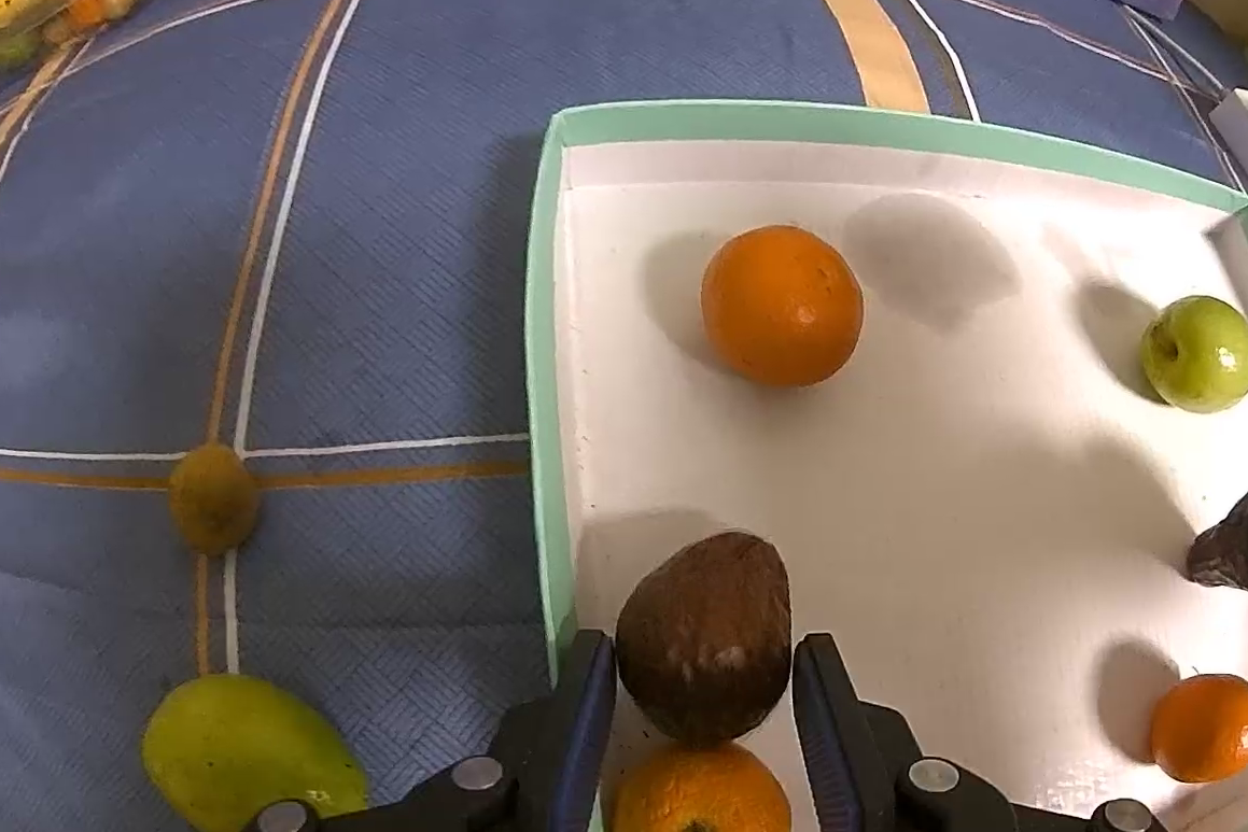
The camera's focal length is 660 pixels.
Should the green fruit at x=1197, y=351 go left or right if it is to be horizontally centred in this photo?
Answer: left
Is a finger opening of 0.9 inches too small for the small orange at x=784, y=307? True or false?
Answer: true
In the photo, does the small orange at x=784, y=307 lie right or left of the green fruit at x=1197, y=351?
Answer: left
